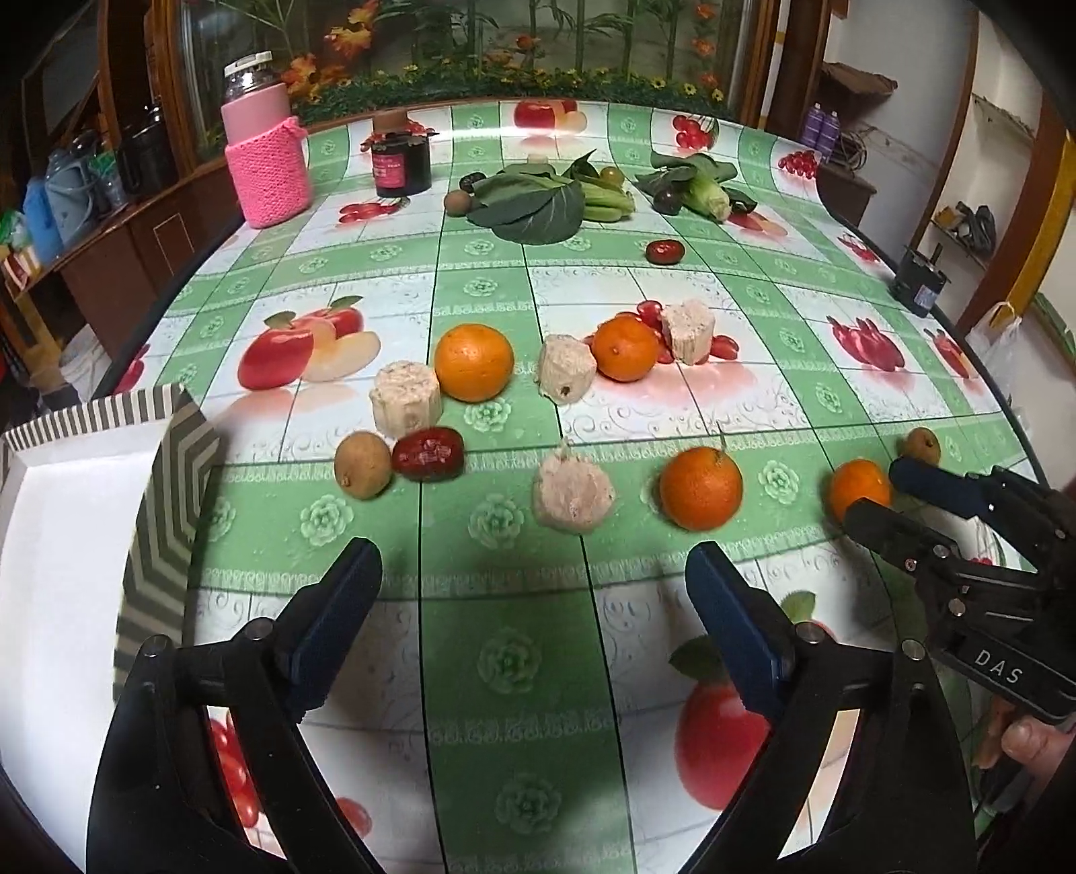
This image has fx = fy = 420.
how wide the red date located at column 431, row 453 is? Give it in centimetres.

3 centimetres

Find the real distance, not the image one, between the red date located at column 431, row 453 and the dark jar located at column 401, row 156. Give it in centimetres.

32 centimetres

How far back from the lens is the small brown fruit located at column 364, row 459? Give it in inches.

6 inches

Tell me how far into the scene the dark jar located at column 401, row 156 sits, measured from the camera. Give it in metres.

0.30 metres

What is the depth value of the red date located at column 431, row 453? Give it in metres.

0.15 metres

